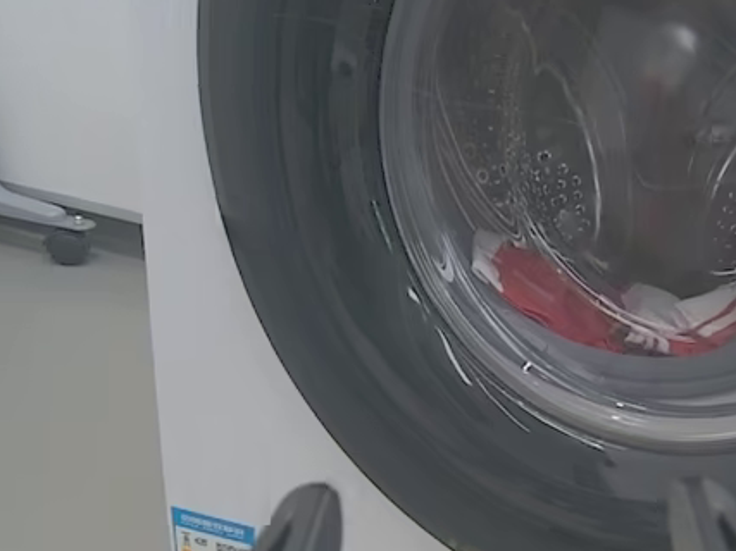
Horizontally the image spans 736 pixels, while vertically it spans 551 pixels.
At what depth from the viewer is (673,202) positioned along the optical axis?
1.608 ft

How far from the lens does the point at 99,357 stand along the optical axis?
1.067 m

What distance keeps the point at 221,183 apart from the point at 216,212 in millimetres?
39

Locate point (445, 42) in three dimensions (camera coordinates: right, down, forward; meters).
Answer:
(0.043, -0.122, 0.471)

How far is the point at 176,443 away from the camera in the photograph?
1.909ft

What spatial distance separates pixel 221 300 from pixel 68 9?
0.795 m

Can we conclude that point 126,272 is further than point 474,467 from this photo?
Yes

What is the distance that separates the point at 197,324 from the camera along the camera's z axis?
0.545m

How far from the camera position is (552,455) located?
0.450 m

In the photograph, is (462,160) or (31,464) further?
(31,464)

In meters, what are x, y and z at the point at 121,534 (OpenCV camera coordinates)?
(-0.224, 0.238, 0.782)

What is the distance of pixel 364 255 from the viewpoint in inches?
18.75

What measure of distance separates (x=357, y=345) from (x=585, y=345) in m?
0.135

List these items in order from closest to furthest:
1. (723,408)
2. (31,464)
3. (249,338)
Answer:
(723,408), (249,338), (31,464)

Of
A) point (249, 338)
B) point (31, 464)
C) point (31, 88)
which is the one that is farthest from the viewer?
point (31, 88)

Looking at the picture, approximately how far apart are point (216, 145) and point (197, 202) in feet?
0.177

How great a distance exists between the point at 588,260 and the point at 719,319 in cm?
8.8

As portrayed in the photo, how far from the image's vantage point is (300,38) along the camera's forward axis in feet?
1.479

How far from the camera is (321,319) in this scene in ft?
1.576

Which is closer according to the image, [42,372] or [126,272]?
[42,372]

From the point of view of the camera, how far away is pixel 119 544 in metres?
0.768

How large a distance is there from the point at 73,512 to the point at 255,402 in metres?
0.355

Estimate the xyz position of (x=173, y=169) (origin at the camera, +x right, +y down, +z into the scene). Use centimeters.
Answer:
(-10.7, -5.7, 51.4)
